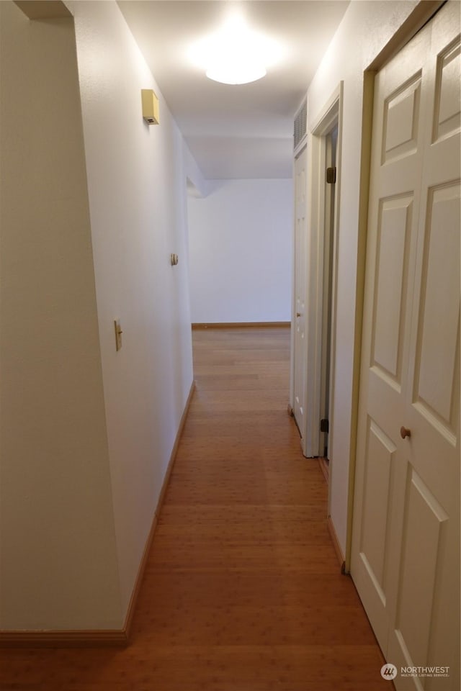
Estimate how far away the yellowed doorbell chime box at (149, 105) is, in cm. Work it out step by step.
Endpoints: (149, 89), (151, 125)
Physical size ~ 18.2 cm
Size in the image = sqrt((151 - 149)**2 + (125 - 89)**2) = 36 px
Focal length ~ 430 px
Depth = focal length * physical size / size in the image = 430 * 18.2 / 36 = 217.4 cm
